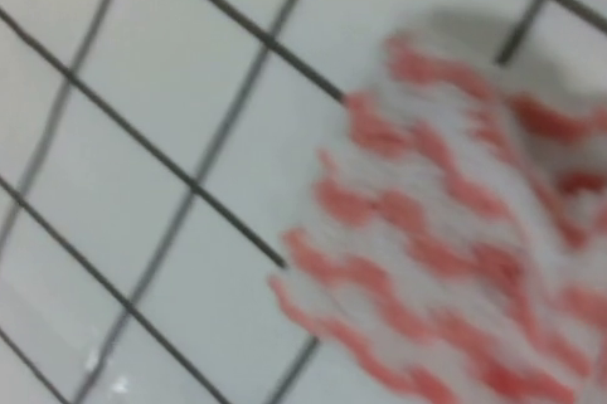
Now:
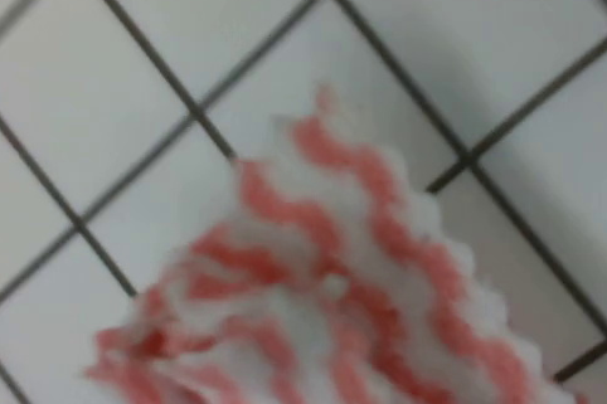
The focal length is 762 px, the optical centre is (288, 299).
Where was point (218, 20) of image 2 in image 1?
out of view
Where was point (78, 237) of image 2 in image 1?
[197, 200]
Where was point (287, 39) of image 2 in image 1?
out of view
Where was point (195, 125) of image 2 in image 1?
[274, 57]
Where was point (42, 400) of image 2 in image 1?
[203, 364]
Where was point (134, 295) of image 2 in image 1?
[259, 242]
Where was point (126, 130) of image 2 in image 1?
[214, 84]
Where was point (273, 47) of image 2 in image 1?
out of view
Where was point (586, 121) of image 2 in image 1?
out of view
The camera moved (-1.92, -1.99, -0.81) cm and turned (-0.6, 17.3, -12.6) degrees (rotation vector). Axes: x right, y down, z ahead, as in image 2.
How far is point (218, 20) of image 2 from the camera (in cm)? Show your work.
Same point in image 1: out of view, so can't triangulate
Estimated depth ≈ 15.5 cm
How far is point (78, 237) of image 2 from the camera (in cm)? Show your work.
Same point in image 1: (197, 200)
Lens distortion: small
Without the rotation = (197, 200) rotated by (0.6, -17.3, 12.6) degrees = (-23, 138)
Disparity in x = -23 - 78 = -101 px
Pixels from centre = -23 - 288 = -311 px
Depth = (focal length · move right - pixels from centre · move ahead) / disparity = (762 · (-1.92) - (-311) · (-0.81)) / (-101) = (-1463.04 - 251.91) / (-101) = -1714.95 / (-101) = 17.0 cm
